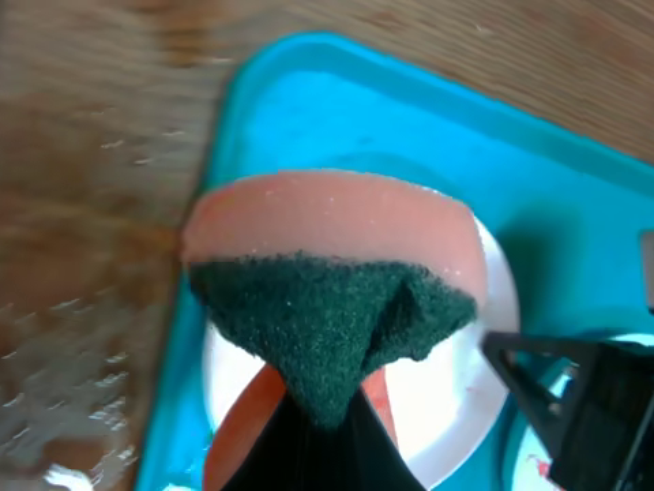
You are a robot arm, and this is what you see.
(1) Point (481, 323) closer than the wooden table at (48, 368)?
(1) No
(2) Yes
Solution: (1) No
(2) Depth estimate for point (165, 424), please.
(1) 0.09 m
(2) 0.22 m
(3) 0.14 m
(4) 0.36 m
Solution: (2) 0.22 m
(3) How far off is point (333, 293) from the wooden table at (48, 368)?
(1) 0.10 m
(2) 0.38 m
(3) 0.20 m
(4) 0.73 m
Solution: (3) 0.20 m
